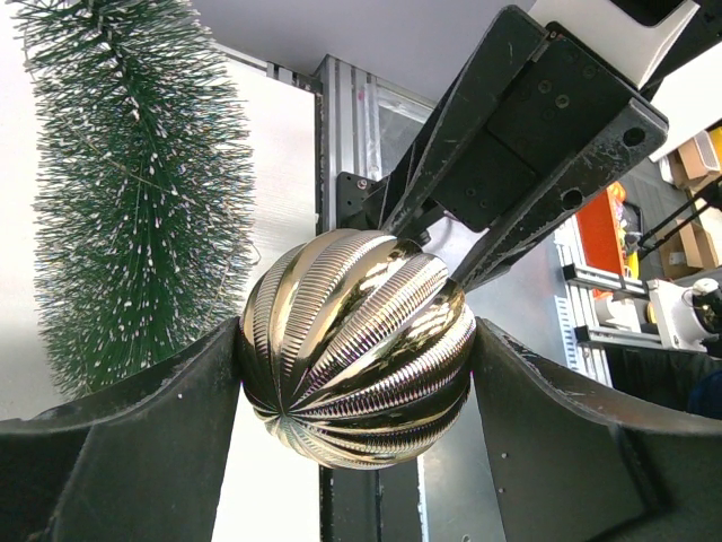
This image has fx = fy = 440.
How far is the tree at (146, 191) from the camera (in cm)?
19.3
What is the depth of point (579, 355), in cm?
80.6
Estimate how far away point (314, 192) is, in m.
0.609
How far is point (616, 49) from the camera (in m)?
0.175
